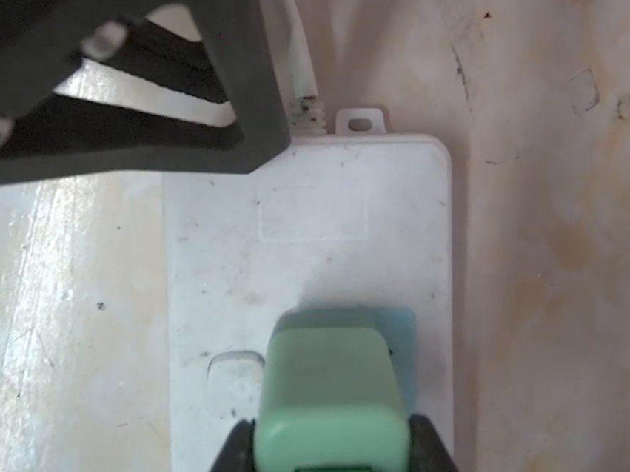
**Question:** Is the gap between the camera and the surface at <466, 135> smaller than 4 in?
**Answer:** No.

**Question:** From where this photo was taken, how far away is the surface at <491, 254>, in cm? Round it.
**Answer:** 17 cm.

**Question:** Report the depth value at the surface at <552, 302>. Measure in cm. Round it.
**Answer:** 17 cm.

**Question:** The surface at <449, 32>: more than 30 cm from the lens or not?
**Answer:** No.

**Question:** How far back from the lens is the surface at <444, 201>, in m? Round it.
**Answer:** 0.13 m.

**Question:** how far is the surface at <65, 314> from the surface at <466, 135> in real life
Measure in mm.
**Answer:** 140 mm.

